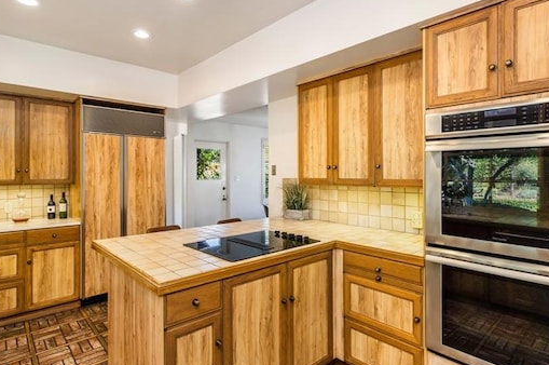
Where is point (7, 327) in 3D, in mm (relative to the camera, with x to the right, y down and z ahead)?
(-2554, 1382, 2853)

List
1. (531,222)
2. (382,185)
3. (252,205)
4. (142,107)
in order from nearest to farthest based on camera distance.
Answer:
(531,222)
(382,185)
(142,107)
(252,205)

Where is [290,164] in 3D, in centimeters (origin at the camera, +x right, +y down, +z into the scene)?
(17, -20, 341)

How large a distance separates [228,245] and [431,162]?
1.34 meters

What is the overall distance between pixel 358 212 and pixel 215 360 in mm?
1803

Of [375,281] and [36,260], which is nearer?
[375,281]

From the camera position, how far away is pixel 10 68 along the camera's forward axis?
109 inches

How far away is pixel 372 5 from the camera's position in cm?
198

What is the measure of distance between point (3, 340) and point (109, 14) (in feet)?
9.64

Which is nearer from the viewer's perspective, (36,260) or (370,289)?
(370,289)

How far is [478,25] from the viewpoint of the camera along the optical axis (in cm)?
160

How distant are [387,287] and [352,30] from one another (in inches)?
67.0

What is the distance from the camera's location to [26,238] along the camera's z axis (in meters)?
2.97

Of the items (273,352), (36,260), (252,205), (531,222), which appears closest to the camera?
(531,222)

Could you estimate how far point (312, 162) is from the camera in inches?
117

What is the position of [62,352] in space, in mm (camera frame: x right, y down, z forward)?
(-1732, 1380, 2459)

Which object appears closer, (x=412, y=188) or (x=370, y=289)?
(x=370, y=289)

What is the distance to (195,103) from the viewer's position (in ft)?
12.1

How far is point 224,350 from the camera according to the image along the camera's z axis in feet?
5.33

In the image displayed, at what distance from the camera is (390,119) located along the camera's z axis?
7.82ft

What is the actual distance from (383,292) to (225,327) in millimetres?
1049

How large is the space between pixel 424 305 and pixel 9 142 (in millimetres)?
4003

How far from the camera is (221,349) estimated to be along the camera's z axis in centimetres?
161
